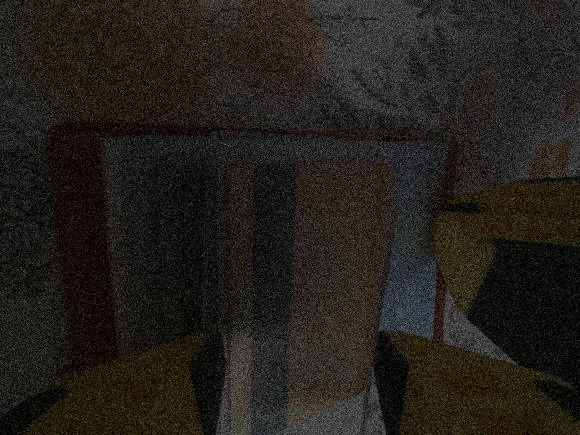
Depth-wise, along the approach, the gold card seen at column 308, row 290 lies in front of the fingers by 1.6 cm.
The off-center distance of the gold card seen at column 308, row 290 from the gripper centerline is 0.3 cm right.
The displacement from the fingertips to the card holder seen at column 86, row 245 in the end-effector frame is 4.8 cm left, 3.2 cm up and 0.1 cm back.
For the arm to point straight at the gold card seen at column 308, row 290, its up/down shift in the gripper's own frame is 0.7 cm up.
